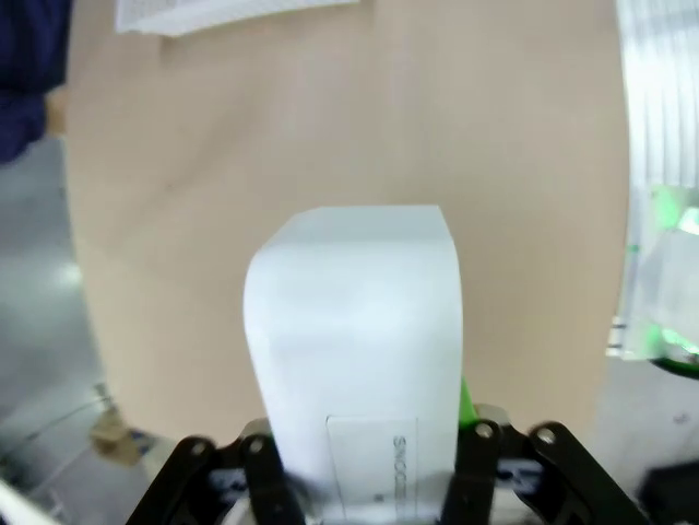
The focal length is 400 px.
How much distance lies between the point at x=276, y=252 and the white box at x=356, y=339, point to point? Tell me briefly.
About 26 mm apart.
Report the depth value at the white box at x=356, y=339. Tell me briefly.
About 80 mm from the camera.
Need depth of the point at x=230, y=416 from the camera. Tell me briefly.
Looks like 435 mm.
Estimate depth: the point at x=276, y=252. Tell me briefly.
Approximately 85 mm.
